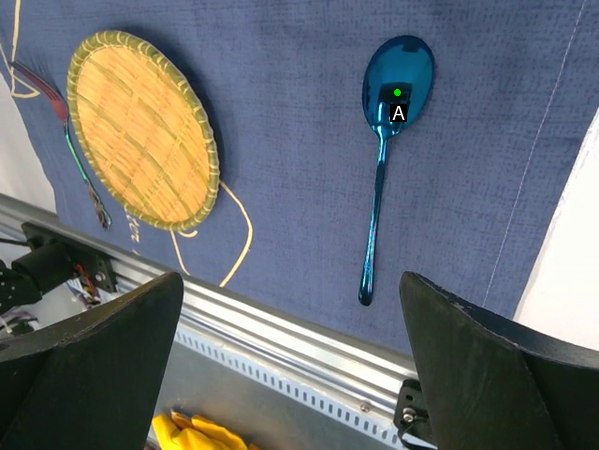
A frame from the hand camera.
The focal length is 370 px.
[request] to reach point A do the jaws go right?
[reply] Yes
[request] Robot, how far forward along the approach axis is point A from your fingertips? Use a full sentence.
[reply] Along the tool axis, point A sits beyond the tool tip by 0.118 m.
